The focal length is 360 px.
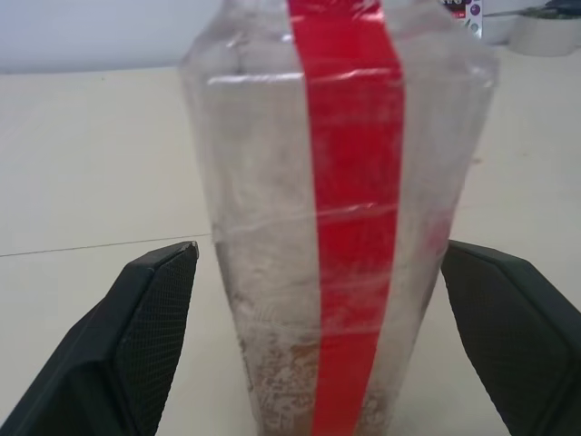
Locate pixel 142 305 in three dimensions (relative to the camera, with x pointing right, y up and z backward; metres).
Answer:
(-0.028, -0.016, -0.066)

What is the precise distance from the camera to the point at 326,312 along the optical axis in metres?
0.07

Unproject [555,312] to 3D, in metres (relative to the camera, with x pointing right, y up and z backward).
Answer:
(0.046, -0.016, -0.062)

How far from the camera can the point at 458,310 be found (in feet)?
0.29

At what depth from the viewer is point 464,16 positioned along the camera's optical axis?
47.9 centimetres

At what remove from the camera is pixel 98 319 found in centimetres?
6.2

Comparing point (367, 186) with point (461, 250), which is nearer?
point (367, 186)

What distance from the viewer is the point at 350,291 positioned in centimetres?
6.9

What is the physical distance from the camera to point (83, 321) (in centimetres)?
6.3

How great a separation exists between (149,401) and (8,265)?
0.21 meters

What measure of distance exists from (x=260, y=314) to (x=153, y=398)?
0.085 ft

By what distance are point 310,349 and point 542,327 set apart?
4.3 cm

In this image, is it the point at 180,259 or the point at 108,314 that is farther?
the point at 180,259

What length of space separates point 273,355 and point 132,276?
0.111 ft

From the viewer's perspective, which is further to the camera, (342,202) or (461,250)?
(461,250)

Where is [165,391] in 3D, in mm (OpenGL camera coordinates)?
(-27, -37, -76)

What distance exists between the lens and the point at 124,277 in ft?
0.24

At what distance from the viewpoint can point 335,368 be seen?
0.08 metres

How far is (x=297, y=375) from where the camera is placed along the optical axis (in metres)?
0.08

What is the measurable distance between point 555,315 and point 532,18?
62.1cm

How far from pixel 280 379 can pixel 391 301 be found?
0.106 feet
